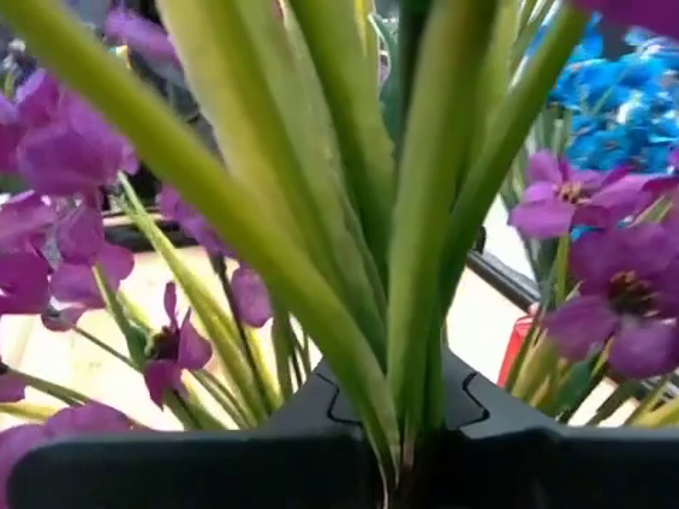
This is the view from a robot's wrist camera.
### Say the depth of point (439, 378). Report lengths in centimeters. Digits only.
7.1

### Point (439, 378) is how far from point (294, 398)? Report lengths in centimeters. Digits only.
2.3

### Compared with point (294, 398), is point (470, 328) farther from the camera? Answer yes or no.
yes

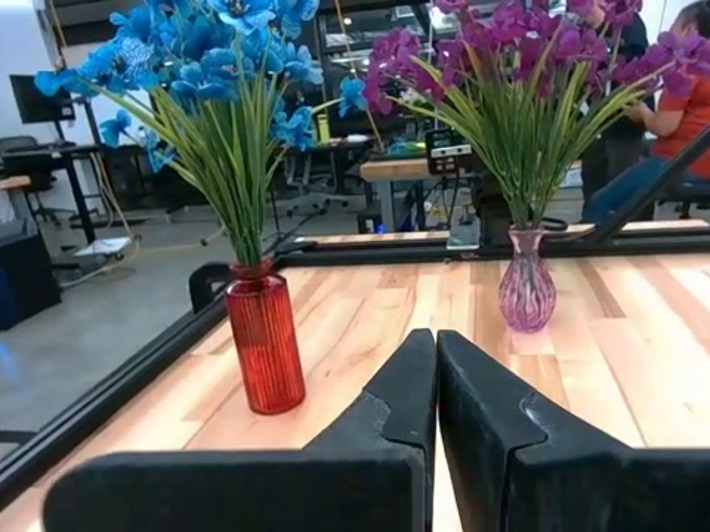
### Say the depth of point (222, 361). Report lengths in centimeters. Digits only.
52.5

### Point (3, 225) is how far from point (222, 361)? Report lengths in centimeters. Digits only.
369.5

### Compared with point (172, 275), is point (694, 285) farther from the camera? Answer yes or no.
no

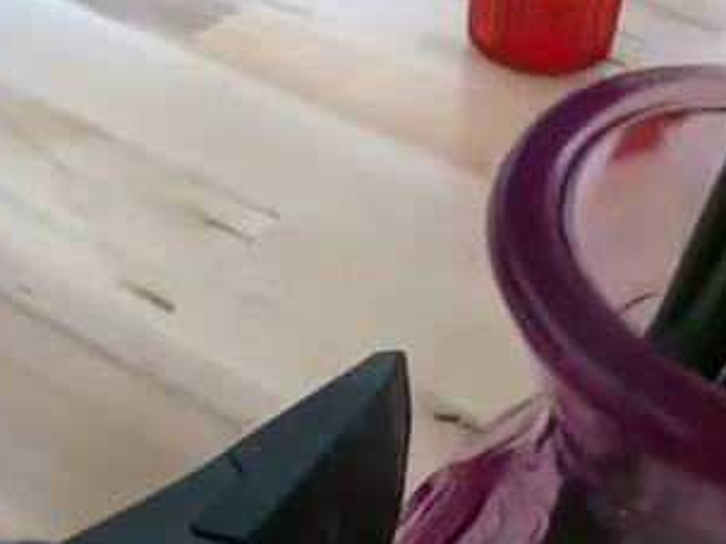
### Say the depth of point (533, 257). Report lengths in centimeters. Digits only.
7.3

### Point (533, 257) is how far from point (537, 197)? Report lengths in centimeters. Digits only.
0.9

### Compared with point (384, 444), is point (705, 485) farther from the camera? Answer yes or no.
no

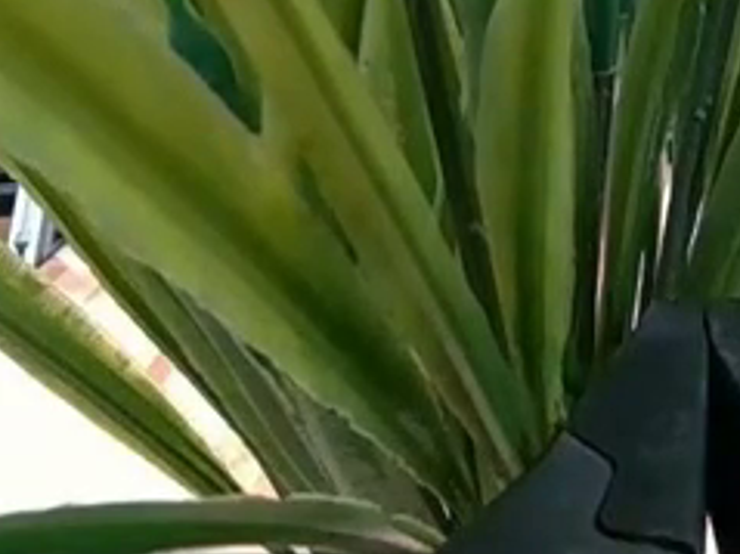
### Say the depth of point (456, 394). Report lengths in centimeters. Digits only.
11.4

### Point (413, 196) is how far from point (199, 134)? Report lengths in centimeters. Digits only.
2.2

